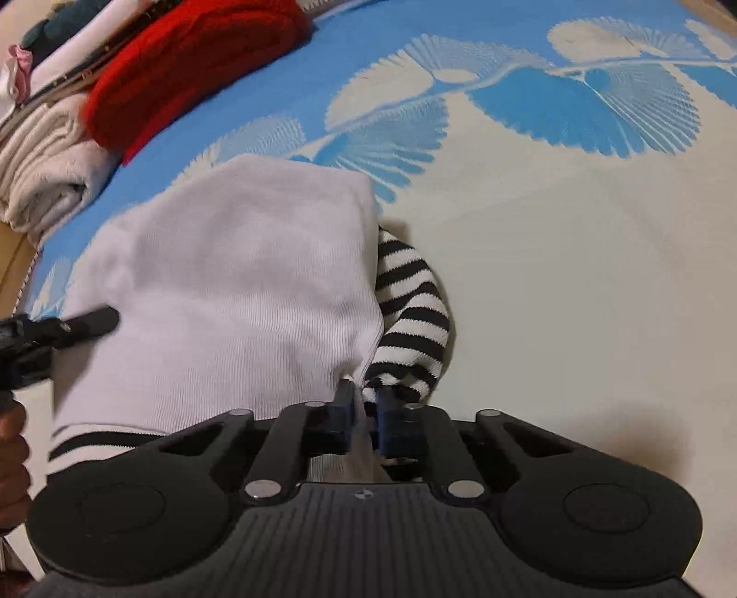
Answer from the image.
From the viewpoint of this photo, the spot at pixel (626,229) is 16.8 centimetres away.
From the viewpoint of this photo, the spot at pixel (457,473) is 6.2 centimetres away.
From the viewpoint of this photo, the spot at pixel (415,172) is 25.2 centimetres away.
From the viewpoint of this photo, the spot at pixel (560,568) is 3.3 centimetres away.
